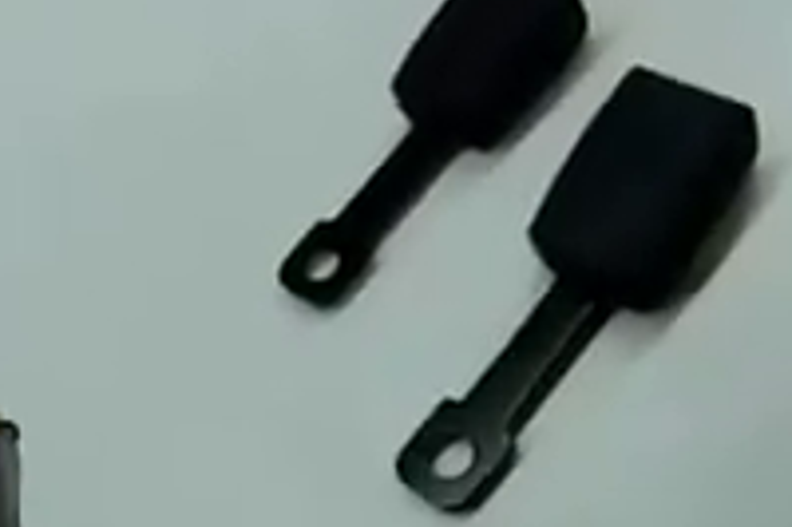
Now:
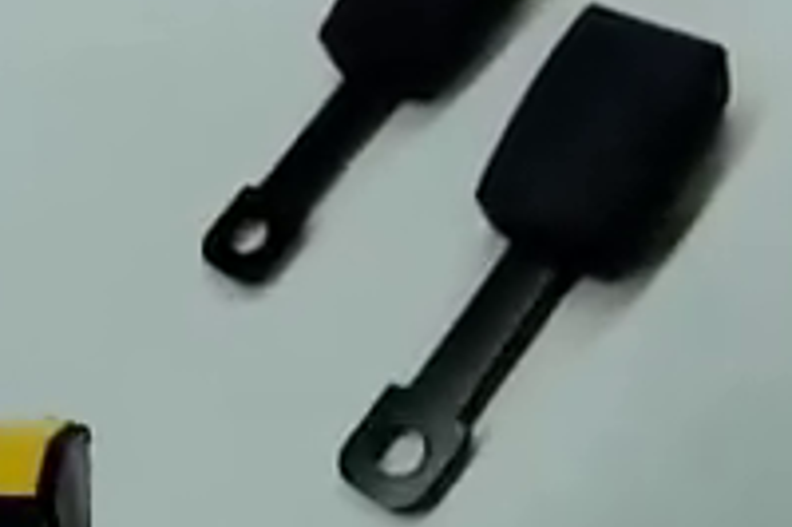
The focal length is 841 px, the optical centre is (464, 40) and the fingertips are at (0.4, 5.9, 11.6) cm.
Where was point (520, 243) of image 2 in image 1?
[566, 277]
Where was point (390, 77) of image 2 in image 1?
[453, 126]
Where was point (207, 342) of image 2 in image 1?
[277, 359]
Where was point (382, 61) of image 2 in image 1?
[446, 111]
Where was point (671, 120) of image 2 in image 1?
[703, 173]
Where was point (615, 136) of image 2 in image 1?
[654, 185]
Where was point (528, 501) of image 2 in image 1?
[572, 506]
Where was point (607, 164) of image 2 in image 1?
[647, 209]
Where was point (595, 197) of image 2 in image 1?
[635, 238]
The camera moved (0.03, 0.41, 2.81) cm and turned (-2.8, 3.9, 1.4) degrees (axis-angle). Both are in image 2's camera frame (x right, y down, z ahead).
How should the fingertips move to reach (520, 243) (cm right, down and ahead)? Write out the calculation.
In image 1: (566, 277)
Lens distortion: too large to triangulate
Depth by eye ~ 23.1 cm
Right of the camera = (x - centre x) * depth / focal length = (520 - 464) * 23.1 / 841 = 1.5 cm
Down from the camera = (y - centre y) * depth / focal length = (243 - 40) * 23.1 / 841 = 5.6 cm
Offset = (right, down, depth) - fingertips = (1.5, 5.6, 23.1) - (0.4, 5.9, 11.6) = (1.1, -0.3, 11.5) cm
Is that point where the fingertips would close? no
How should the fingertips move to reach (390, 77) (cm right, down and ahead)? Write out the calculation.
In image 1: (453, 126)
Lens distortion: small
With the camera's turn undone = (453, 126) rotated by (2.8, -3.9, -1.4) degrees = (397, 86)
Disparity in y = 86 - 77 = 9 px, too small to triangulate
Depth by eye ~ 27.7 cm
Right of the camera = (x - centre x) * depth / focal length = (390 - 464) * 27.7 / 841 = -2.4 cm
Down from the camera = (y - centre y) * depth / focal length = (77 - 40) * 27.7 / 841 = 1.2 cm
Offset = (right, down, depth) - fingertips = (-2.4, 1.2, 27.7) - (0.4, 5.9, 11.6) = (-2.8, -4.7, 16.1) cm
Is that point where the fingertips would close? no
